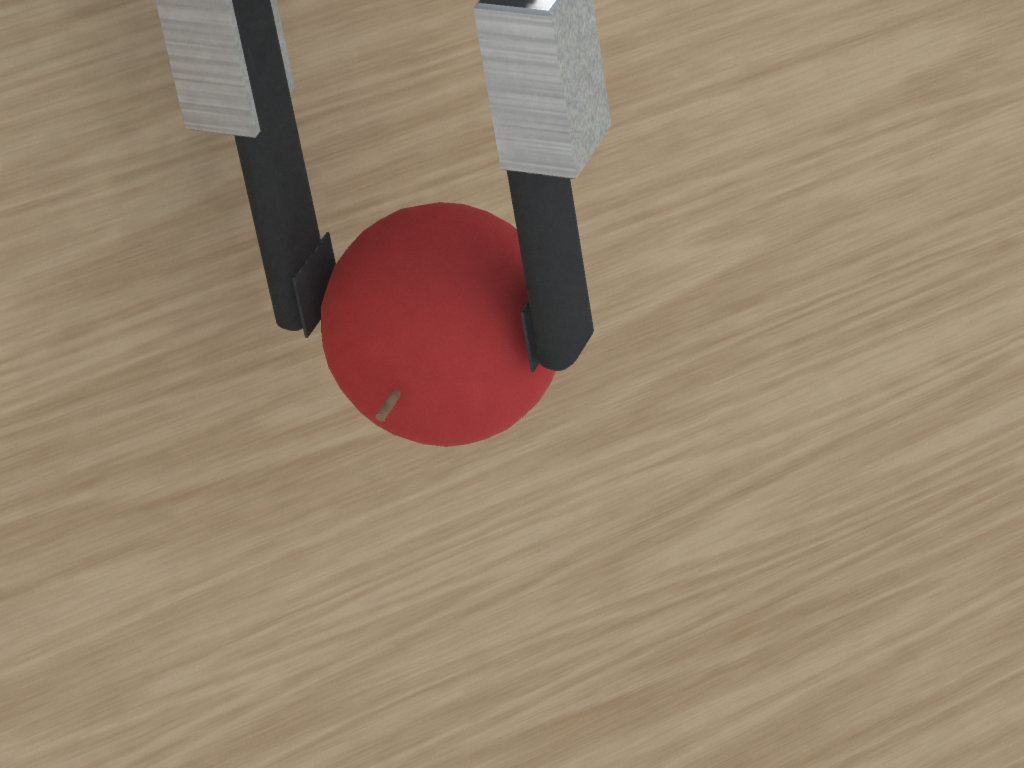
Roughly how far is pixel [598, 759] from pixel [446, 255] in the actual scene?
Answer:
28.5 centimeters
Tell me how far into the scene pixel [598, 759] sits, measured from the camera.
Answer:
113.4 centimeters
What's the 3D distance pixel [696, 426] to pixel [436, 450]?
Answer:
10.3 centimeters
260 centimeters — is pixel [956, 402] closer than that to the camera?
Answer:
yes
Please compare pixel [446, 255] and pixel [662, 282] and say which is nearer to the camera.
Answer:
pixel [446, 255]
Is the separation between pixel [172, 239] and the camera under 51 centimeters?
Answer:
no
